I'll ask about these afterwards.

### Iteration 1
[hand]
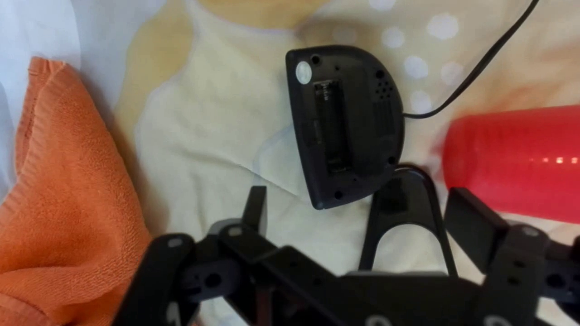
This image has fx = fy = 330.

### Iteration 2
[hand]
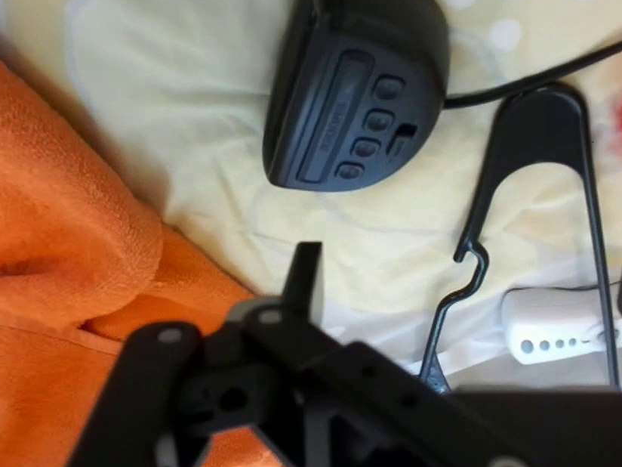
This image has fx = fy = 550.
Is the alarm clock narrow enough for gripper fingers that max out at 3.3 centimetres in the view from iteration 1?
no

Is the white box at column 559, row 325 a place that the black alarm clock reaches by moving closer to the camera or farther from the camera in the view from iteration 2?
farther

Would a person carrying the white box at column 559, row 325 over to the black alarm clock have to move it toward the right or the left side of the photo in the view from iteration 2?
left

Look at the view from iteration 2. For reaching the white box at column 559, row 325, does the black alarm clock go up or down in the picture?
down

